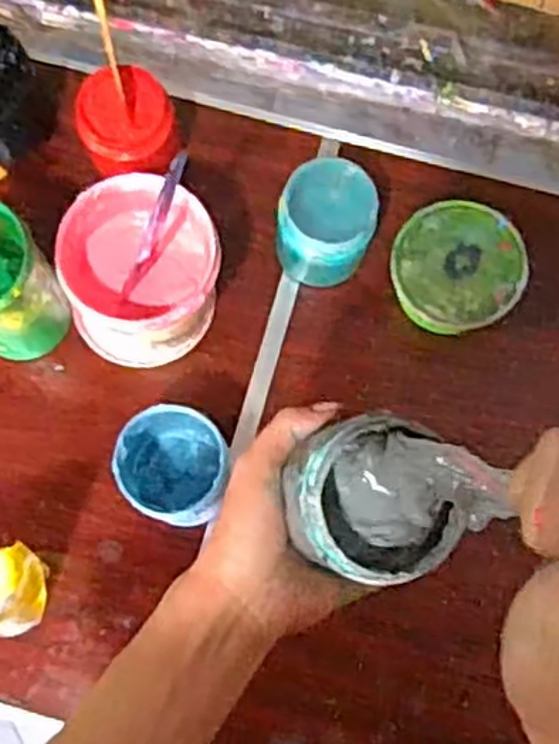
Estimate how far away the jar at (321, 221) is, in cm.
78.2
